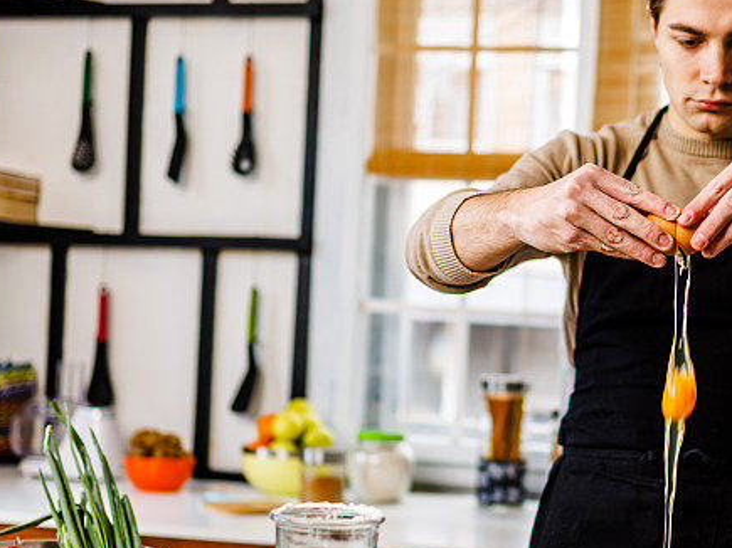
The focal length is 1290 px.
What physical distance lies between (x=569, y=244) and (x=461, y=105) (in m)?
1.85

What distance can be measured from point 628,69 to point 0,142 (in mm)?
1800

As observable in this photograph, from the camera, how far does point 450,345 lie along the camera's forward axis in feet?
11.6

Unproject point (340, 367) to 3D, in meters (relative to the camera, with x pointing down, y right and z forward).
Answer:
(0.26, -0.07, 3.55)

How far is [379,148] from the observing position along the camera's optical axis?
350cm

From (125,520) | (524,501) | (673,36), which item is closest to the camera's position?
(125,520)

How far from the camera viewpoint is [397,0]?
138 inches

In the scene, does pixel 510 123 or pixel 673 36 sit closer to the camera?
pixel 673 36

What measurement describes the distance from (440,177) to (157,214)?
0.81 meters

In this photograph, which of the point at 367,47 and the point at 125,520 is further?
the point at 367,47

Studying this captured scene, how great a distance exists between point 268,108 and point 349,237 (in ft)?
1.38

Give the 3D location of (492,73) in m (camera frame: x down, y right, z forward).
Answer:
(-0.53, 0.33, 3.43)

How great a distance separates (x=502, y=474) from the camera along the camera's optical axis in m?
3.20

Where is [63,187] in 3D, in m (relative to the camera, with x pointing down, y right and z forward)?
(-0.25, -0.86, 3.75)

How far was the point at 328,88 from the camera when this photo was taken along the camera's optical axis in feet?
11.7

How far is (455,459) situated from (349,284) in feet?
1.83

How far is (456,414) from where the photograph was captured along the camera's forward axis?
353 centimetres

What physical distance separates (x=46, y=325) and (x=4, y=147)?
531 millimetres

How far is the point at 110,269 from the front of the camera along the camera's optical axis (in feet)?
12.1

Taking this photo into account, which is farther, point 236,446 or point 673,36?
point 236,446

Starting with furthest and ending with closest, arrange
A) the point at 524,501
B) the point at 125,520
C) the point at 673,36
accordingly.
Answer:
the point at 524,501 > the point at 673,36 > the point at 125,520

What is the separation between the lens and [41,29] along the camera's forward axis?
12.4ft

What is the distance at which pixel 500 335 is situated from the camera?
3.50m
